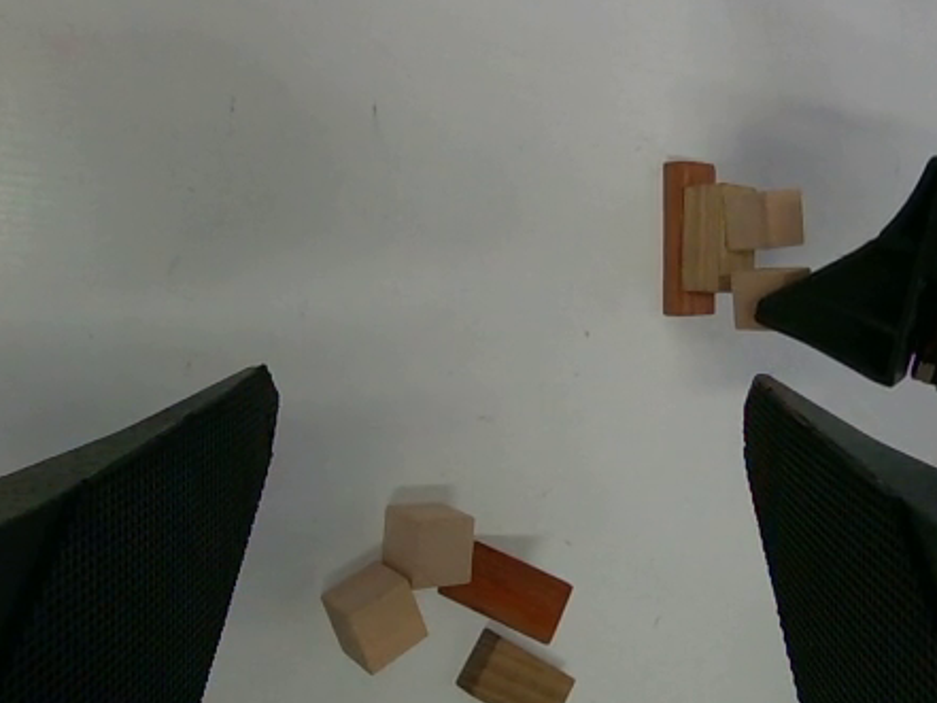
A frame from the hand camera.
Edge to edge, the tan cube at (428, 536) spans 1.5 inches.
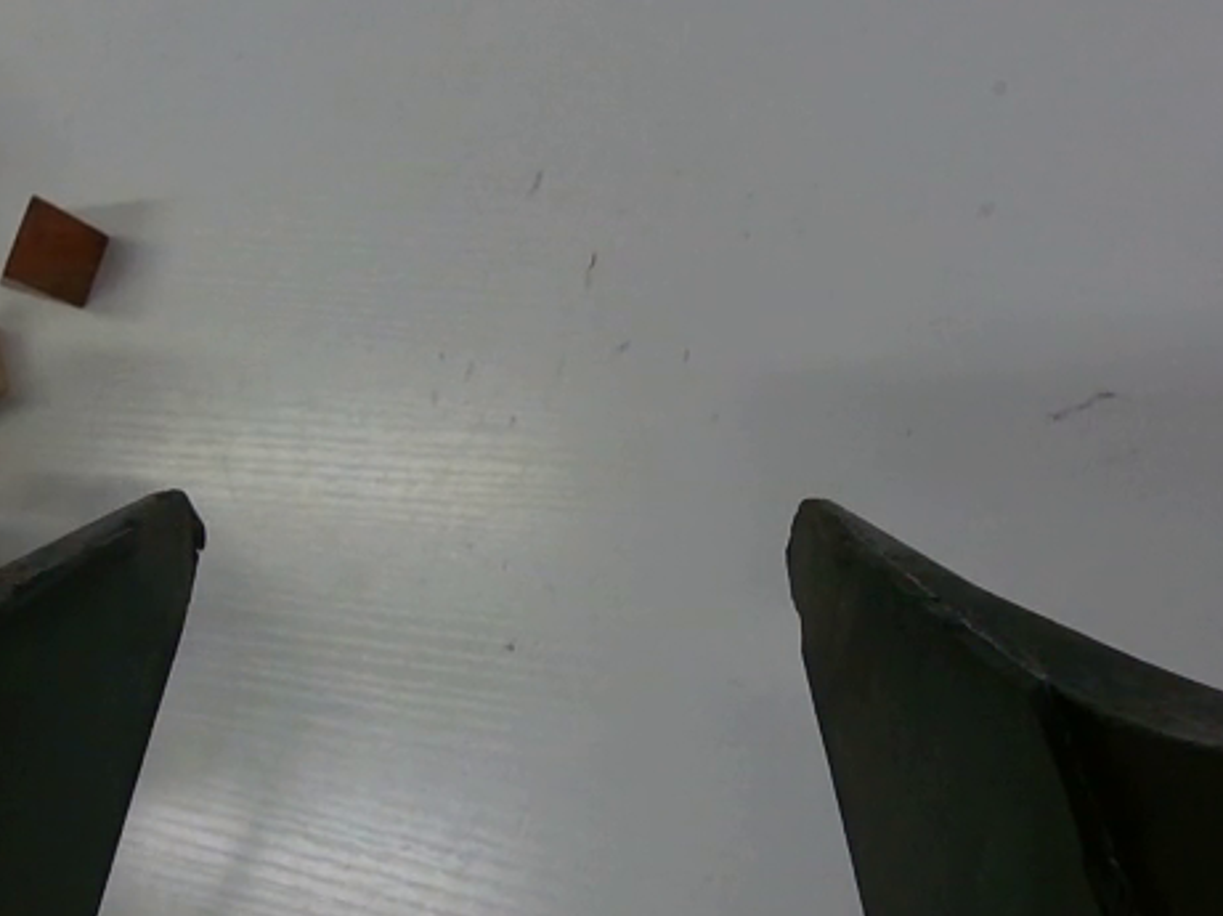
Edge to edge, the reddish-brown block at (59, 250) spans 1.2 inches.
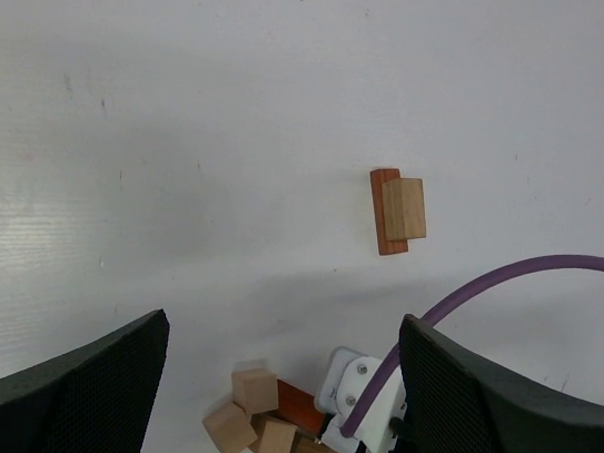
Edge to edge, the tan block at (228, 426) spans 1.3 inches.
